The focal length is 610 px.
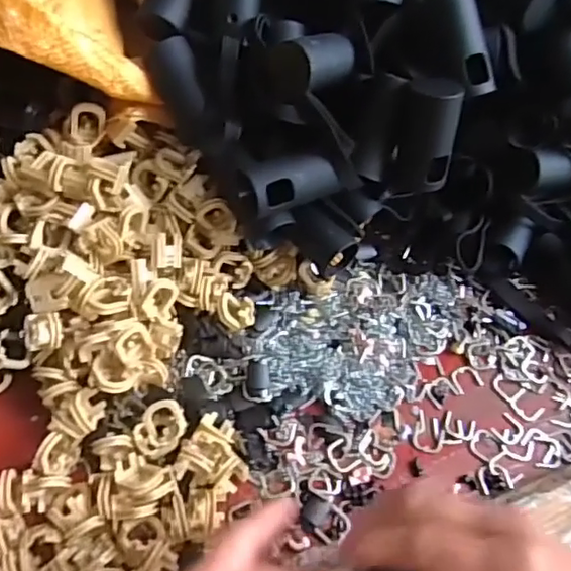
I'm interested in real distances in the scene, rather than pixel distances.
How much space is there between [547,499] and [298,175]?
0.790 ft

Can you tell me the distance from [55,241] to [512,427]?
12.37 inches

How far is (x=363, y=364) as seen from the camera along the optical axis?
1.315 feet

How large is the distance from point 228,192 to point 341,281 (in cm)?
10.6

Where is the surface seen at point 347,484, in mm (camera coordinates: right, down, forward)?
(37, 118, 370)

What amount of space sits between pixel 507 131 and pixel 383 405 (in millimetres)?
196

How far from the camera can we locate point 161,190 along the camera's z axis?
38.7 centimetres

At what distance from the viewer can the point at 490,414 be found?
1.323ft

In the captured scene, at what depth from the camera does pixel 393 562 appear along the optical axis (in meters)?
0.251

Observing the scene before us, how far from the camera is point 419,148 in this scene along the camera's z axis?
352 millimetres

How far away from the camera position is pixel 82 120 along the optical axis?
1.301 ft

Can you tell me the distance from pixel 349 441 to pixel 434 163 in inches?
6.98

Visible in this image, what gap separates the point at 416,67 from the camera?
0.348 m

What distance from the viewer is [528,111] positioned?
0.384 meters

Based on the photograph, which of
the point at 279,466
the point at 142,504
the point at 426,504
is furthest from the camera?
the point at 279,466

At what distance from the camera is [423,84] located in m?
0.341

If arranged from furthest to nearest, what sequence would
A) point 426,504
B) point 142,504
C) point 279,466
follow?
point 279,466
point 142,504
point 426,504

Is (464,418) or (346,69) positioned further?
(464,418)

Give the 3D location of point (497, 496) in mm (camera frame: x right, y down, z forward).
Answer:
(127, 126, 374)

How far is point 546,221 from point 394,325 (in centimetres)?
13.8

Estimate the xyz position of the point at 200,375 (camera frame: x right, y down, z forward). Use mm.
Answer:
(-54, 56, 389)

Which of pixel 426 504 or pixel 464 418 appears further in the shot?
pixel 464 418

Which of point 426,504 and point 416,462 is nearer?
point 426,504
